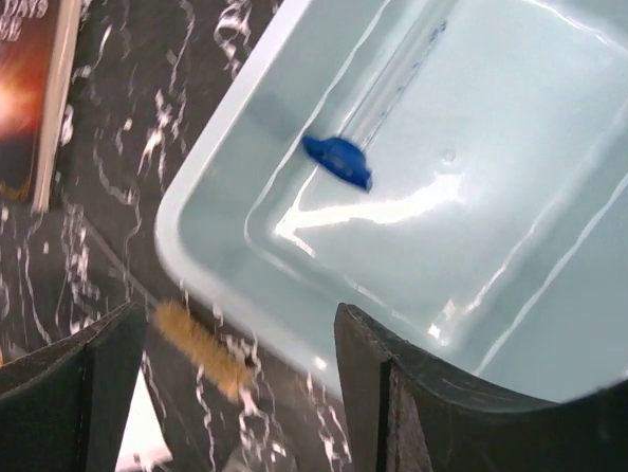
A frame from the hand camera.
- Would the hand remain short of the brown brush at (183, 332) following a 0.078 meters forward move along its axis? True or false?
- true
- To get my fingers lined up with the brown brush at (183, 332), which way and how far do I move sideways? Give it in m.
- left: 0.050 meters
